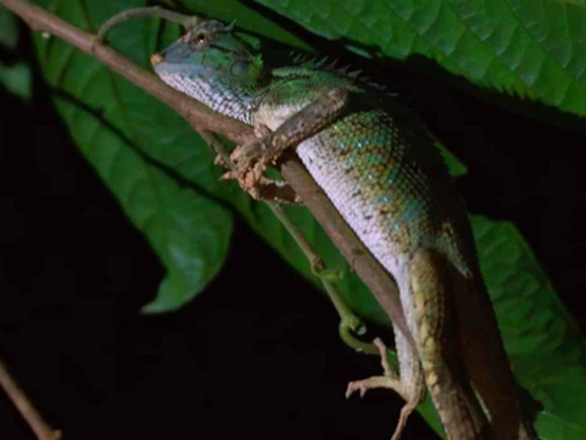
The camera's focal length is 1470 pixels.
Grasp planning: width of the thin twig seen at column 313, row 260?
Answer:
0.2cm
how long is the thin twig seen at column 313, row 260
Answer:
6.0cm
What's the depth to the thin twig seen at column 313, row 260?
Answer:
31.5cm
